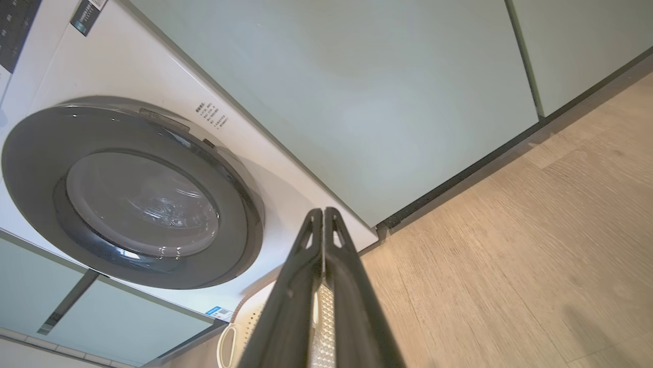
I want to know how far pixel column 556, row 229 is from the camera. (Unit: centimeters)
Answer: about 41.6 cm
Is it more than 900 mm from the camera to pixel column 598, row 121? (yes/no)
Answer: no
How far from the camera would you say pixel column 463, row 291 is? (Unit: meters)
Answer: about 0.455 m
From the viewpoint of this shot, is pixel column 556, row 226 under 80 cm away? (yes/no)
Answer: yes
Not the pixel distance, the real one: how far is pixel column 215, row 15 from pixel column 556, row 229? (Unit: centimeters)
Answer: about 63.4 cm
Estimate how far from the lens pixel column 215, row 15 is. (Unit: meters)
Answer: about 0.321 m
